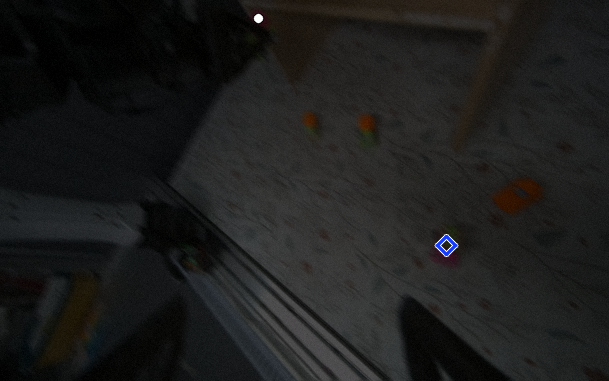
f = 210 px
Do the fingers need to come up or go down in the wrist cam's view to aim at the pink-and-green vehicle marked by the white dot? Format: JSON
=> {"result": "up"}
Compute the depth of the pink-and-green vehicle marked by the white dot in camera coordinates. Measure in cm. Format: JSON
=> {"result_cm": 28.1}
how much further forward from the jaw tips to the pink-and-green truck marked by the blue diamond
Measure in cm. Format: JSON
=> {"result_cm": 15.7}
